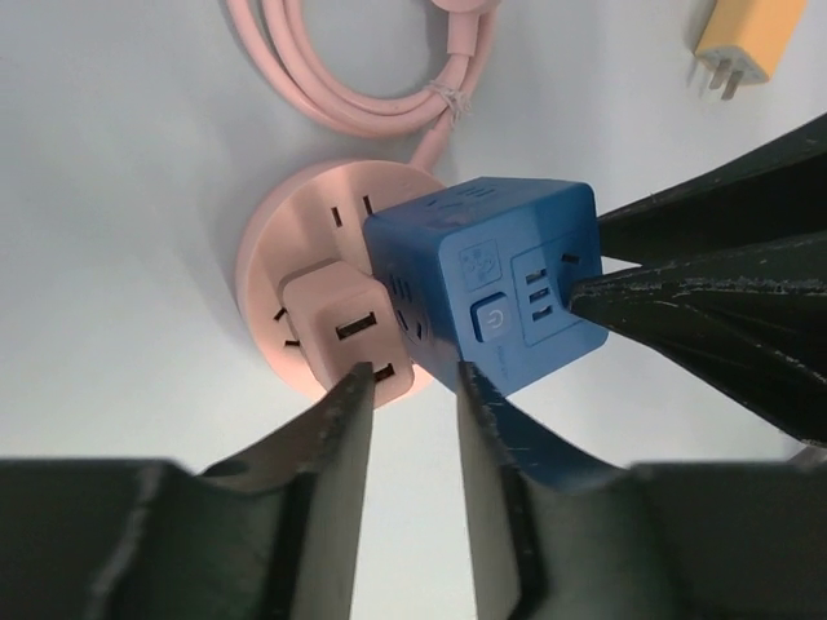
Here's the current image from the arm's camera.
Q1. Seen from the reverse side of a transparent slide of this photo, which side of the plug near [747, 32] is the blue cube socket on: right or left?
A1. Right

Q2. Sorting items by how far they are from the camera, farthest first, does the plug come after the blue cube socket?
A2. No

Q3. Which way, right or left in the camera's view, would the blue cube socket move if kicked on the side turned toward the plug?
A3. Left

Q4. If this photo were flipped upside down, would the plug appear below the blue cube socket?
A4. Yes

Q5. Would a depth camera at this viewpoint give the plug a greater depth reading than the blue cube socket?
A5. Yes

Q6. With y measured upward from the image's bottom edge, is the y of the plug greater than the y of the blue cube socket?
A6. Yes

